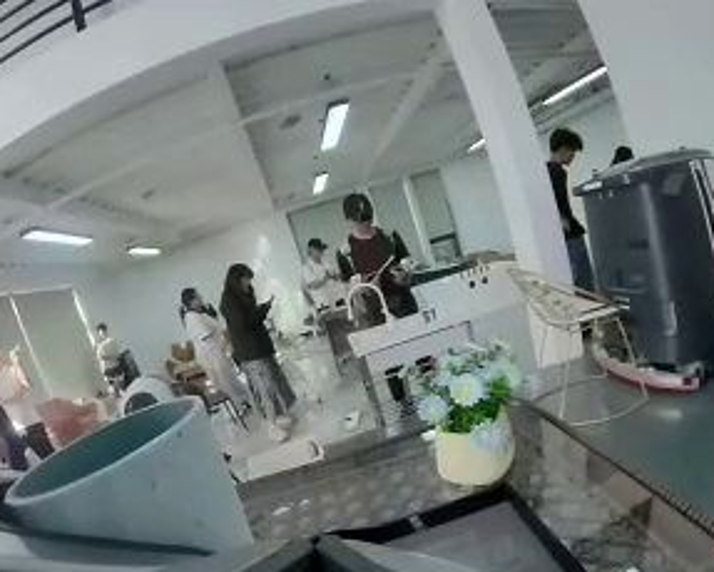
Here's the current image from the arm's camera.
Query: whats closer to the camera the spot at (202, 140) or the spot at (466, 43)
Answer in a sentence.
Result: The spot at (466, 43) sits closer.
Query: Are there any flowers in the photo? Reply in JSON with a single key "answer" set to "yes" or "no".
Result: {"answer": "yes"}
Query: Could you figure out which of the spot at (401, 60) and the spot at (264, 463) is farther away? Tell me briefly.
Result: Probably the spot at (401, 60).
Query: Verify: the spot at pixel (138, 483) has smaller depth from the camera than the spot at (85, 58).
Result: Yes
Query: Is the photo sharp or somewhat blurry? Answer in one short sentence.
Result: The photo is somewhat blurry, with little fine detail.
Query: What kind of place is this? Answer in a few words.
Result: A large indoor room with white walls
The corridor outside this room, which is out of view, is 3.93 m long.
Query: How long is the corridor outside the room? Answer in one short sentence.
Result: The corridor is 3.93 m long.
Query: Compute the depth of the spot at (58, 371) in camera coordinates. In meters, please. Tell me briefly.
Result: Estimated at 4.28 m.
